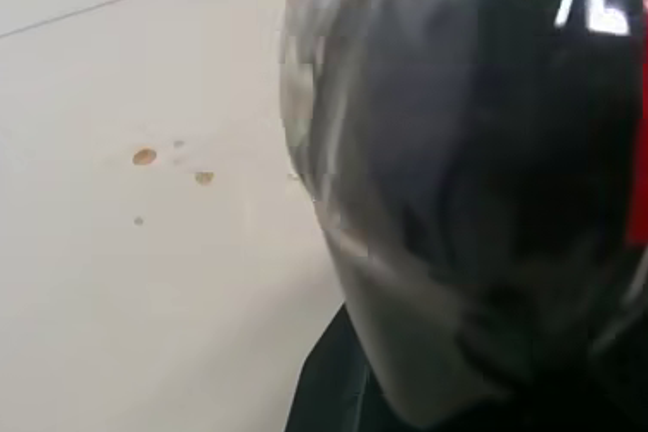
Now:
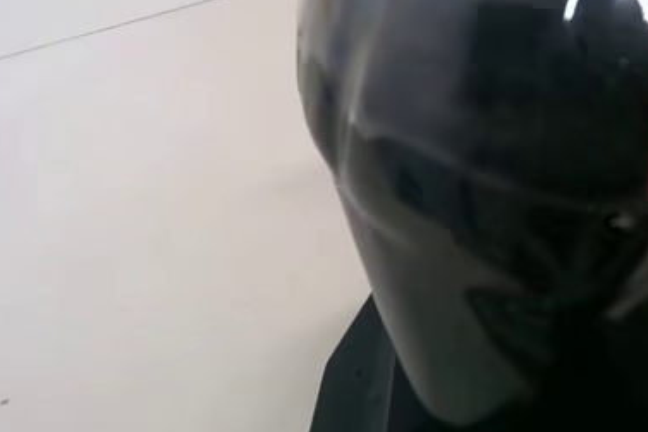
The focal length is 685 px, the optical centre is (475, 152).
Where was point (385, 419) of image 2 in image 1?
on the gripper
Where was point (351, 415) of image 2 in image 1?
on the gripper
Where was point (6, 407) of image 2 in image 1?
out of view
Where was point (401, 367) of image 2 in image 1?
on the gripper
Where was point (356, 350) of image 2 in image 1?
on the gripper
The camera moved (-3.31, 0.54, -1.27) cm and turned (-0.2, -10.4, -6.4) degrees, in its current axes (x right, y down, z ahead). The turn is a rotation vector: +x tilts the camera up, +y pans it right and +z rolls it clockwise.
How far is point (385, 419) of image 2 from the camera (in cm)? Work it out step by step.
In image 1: it moves with the camera, so can't triangulate
Depth by eye ~ 6.0 cm
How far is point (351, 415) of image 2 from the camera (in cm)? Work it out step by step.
In image 1: it moves with the camera, so can't triangulate
Depth by eye ~ 6.2 cm
